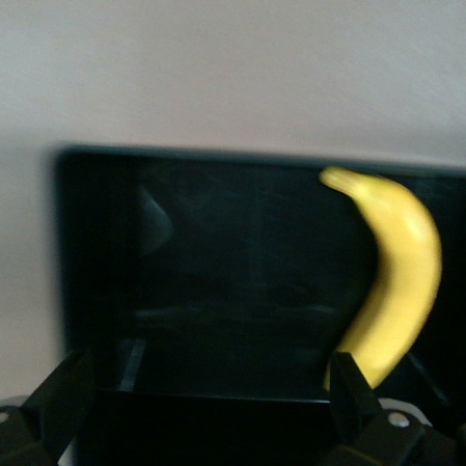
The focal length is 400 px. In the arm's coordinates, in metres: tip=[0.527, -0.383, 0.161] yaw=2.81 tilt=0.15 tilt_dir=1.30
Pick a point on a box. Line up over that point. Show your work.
Box: pixel (213, 247)
Where the gripper would land: (221, 249)
Gap right in the image: about -0.007 m
Gap up in the image: about 0.002 m
Image right, in the arm's axes = (cos(yaw), sin(yaw)) = (cos(2.81), sin(2.81)) = (-0.946, 0.326)
Image up, in the arm's axes = (-sin(yaw), cos(yaw)) = (-0.326, -0.946)
Move = gap right * image right + gap up * image up = -0.007 * (-0.946, 0.326) + 0.002 * (-0.326, -0.946) = (0.006, -0.004) m
Target = tip + move = (0.527, -0.383) + (0.006, -0.004) = (0.533, -0.387) m
Length of the move = sqrt(0.006^2 + (-0.004)^2) = 0.007 m
Lined up before the move (within 0.02 m)? 0.007 < 0.02, so yes
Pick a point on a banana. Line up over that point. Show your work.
Banana: pixel (401, 278)
Where the gripper would land: (221, 249)
Gap right in the image: about 0.132 m
Gap up in the image: about -0.014 m
Image right, in the arm's axes = (cos(yaw), sin(yaw)) = (cos(2.81), sin(2.81)) = (-0.946, 0.326)
Image up, in the arm's axes = (-sin(yaw), cos(yaw)) = (-0.326, -0.946)
Move = gap right * image right + gap up * image up = 0.132 * (-0.946, 0.326) + (-0.014) * (-0.326, -0.946) = (-0.120, 0.056) m
Target = tip + move = (0.527, -0.383) + (-0.120, 0.056) = (0.407, -0.327) m
Length of the move = sqrt((-0.120)^2 + 0.056^2) = 0.132 m
Lined up before the move (within 0.02 m)? 0.132 >= 0.02, so no
